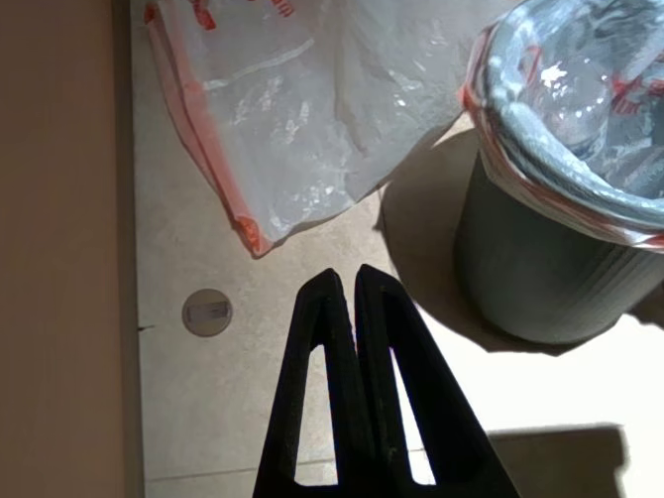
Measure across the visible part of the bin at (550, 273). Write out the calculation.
True span ≈ 18.9 cm
Edge pixels: (457, 228), (628, 311)
Apparent span = sqrt((628 - 457)^2 + (311 - 228)^2) = 190 px
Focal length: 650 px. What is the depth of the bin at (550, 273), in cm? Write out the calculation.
Depth = focal length * true span / apparent span = 650 * 18.9 / 190 = 64.7 cm
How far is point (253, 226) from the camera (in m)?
0.809
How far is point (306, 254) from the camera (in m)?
0.818
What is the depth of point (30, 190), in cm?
47.6
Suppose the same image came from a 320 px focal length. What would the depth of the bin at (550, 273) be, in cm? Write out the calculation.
Depth = focal length * true span / apparent span = 320 * 18.9 / 190 = 31.8 cm
